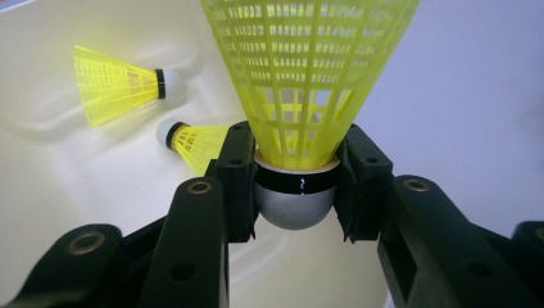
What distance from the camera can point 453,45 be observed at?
0.324 m

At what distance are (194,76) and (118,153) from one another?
9.9 cm

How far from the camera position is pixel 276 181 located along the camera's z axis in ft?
0.290

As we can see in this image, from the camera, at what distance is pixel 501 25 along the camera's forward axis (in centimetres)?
33.9

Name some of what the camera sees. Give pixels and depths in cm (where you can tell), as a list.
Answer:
- bin floor [51,193]: 23.5 cm
- yellow mesh skirt [308,77]

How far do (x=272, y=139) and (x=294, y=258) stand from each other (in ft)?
0.628

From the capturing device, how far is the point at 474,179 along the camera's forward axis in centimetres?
29.3

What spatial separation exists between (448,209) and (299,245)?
0.651 feet

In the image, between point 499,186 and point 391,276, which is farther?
point 499,186

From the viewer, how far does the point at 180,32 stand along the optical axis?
253 millimetres

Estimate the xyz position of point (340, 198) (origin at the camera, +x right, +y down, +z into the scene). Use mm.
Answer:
(23, 15, 93)

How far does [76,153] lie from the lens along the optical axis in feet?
0.797

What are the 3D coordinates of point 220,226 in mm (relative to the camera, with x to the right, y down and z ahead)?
(-12, 16, 63)

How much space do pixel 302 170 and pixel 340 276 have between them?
0.659 feet

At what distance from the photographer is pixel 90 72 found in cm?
20.4

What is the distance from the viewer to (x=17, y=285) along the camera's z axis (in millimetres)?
222

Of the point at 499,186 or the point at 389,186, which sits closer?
the point at 389,186

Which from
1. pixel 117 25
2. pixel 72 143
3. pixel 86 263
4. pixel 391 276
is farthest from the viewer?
pixel 72 143
